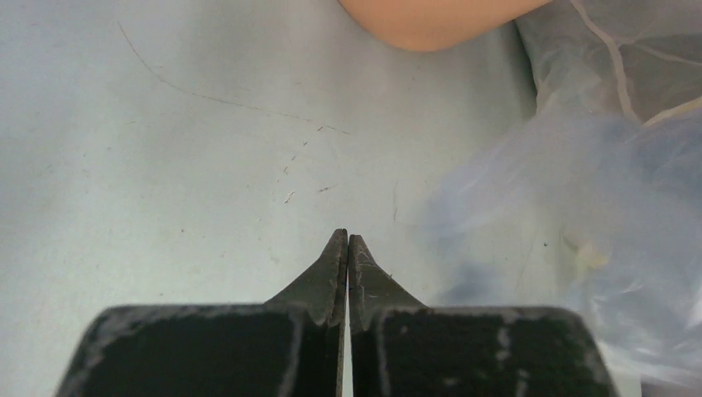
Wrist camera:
The spot at pixel (x=175, y=35) is how far from the camera, in centimeters? Leave out the unit. 21.7
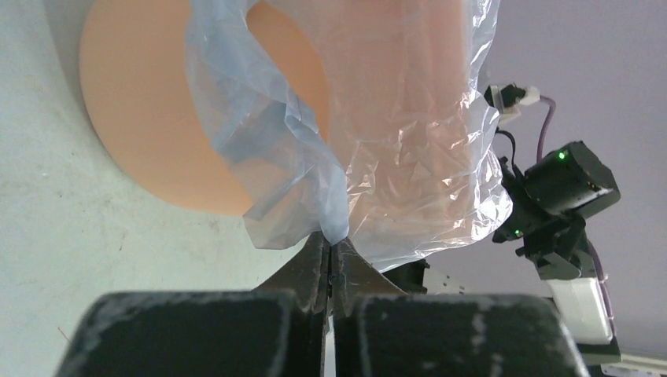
The pale worktop at (x=63, y=236) is how far from the camera, in centimeters? Leave out the unit. 21.9
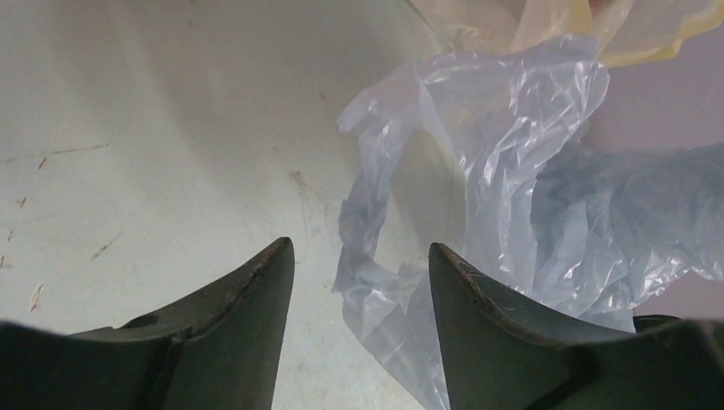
The bag at (x=512, y=159) is how far from the camera, in centimeters? Leave out the unit. 14.2
